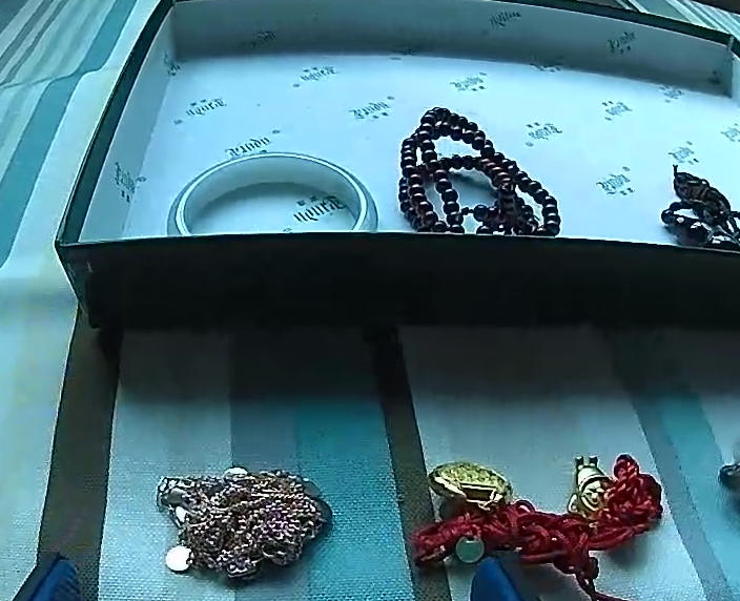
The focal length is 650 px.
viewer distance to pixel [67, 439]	15.7 centimetres
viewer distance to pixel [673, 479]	16.2 centimetres
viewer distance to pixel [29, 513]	14.1 centimetres
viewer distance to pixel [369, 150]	25.5 centimetres
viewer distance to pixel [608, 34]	33.3 centimetres
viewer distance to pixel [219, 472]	15.5 centimetres
